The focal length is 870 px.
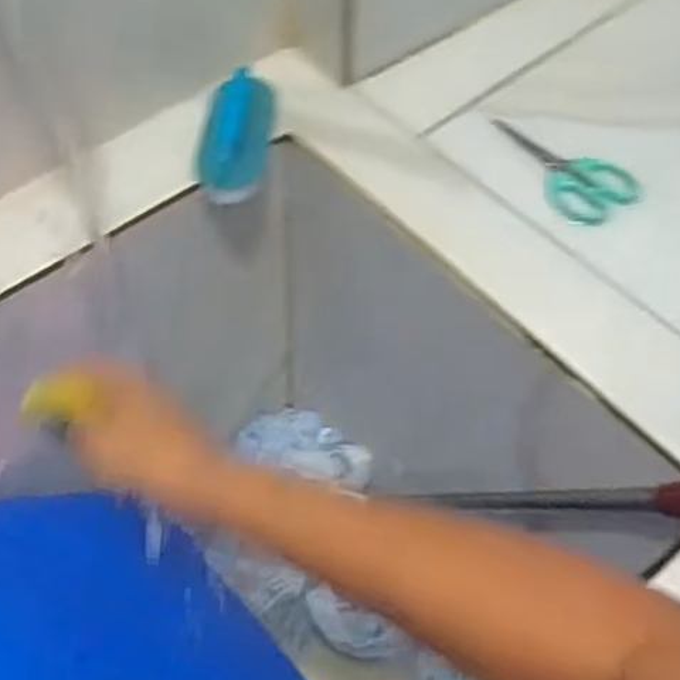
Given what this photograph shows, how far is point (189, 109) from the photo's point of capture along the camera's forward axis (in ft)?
2.23

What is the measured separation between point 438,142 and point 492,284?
0.392 feet

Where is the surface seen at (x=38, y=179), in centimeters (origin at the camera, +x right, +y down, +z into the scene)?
(-22.9, -12.2, 63.3)

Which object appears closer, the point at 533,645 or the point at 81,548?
the point at 533,645

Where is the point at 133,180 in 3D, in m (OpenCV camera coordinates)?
(-0.167, -0.129, 0.681)

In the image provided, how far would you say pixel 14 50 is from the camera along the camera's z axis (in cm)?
57.7

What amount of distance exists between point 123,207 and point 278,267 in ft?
0.57

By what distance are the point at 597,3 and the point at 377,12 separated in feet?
0.82

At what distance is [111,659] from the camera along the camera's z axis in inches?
20.59

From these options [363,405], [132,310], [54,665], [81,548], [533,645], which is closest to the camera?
[533,645]

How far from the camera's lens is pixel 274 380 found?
0.96 metres

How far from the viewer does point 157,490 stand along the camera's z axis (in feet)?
1.48

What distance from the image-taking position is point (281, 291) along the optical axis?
84.2cm

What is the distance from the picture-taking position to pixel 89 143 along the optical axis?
0.65m

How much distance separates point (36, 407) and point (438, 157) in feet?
1.19

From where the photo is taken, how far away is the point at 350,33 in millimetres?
676

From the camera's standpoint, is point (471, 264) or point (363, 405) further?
point (363, 405)

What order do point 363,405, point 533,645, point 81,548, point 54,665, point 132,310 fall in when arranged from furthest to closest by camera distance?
1. point 363,405
2. point 132,310
3. point 81,548
4. point 54,665
5. point 533,645

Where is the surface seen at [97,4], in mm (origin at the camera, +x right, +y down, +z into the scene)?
(-178, -246, 602)

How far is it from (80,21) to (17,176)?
0.12m

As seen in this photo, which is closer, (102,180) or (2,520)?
(2,520)

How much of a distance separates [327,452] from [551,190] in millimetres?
375

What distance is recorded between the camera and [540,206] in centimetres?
66.0
